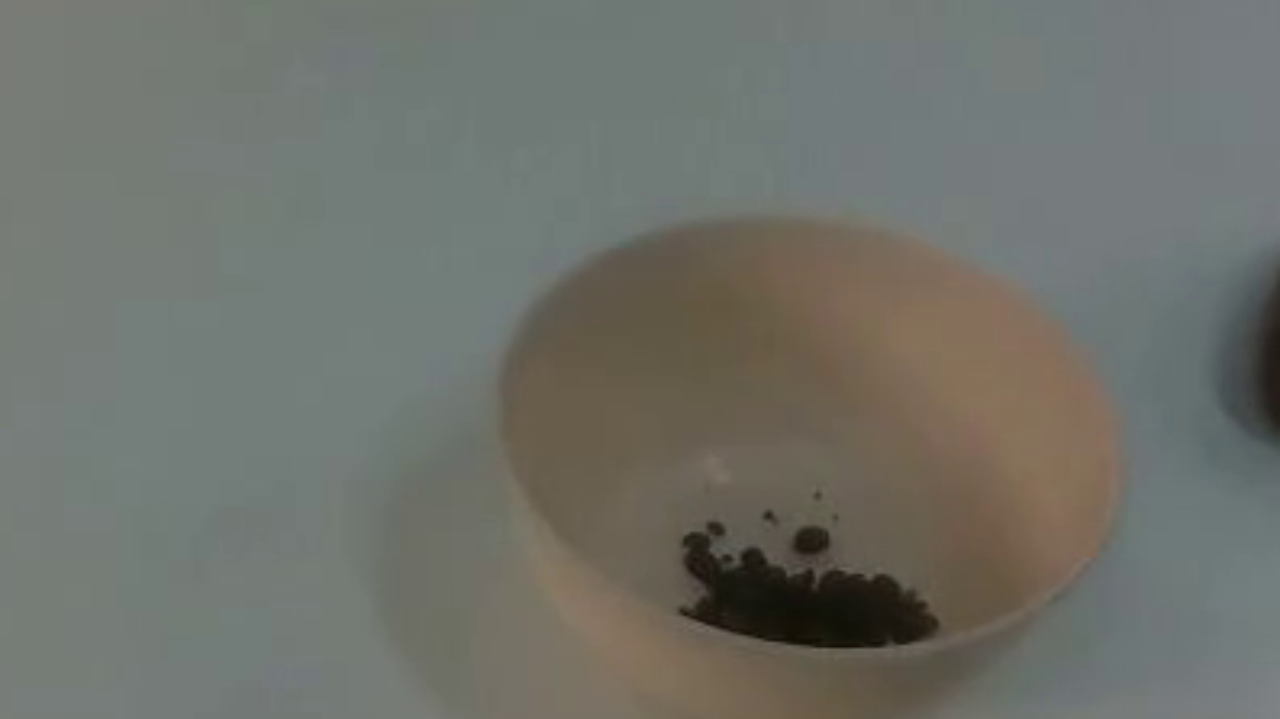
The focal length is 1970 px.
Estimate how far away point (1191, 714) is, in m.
0.498
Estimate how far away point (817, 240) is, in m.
0.509
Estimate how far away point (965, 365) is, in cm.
50.6
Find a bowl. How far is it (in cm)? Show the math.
Pixel: (759, 378)
Edges: (558, 611), (1028, 298)
Span in pixels = √((1028 - 558)² + (611 - 298)²) = 565 px
Physical span ≈ 14.1 cm
Depth = focal length × physical span / span in pixels = 1970 × 14.1 / 565 = 49.2 cm
